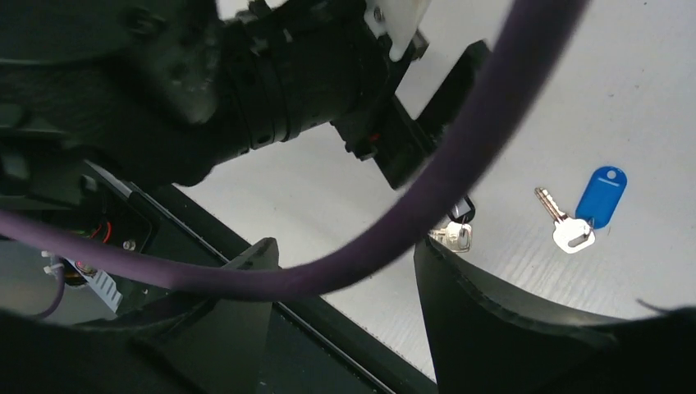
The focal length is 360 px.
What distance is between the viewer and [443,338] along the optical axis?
0.345 feet

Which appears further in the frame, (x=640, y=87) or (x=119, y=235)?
(x=119, y=235)

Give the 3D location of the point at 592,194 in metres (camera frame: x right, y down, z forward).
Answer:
(0.179, -0.004, 0.258)

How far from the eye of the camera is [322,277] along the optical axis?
0.250ft

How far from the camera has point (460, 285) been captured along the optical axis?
0.299ft

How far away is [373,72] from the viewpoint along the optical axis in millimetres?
158

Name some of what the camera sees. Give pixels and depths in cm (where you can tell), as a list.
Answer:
- purple cable (460, 156)
- black-headed key (452, 235): 29.0 cm

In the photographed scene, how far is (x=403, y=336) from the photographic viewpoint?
294 mm

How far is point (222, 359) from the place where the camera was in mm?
84

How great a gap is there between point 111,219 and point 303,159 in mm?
261

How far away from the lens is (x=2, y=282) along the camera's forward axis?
481mm

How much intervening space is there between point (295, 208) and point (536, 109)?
225 mm

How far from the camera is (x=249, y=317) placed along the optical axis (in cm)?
10.5

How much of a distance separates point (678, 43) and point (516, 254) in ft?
0.620

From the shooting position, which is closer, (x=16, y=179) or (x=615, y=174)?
(x=16, y=179)

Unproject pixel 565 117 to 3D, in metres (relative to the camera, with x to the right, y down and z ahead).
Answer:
(0.168, -0.064, 0.272)

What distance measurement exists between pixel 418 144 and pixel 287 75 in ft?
0.240

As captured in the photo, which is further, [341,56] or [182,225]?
[182,225]
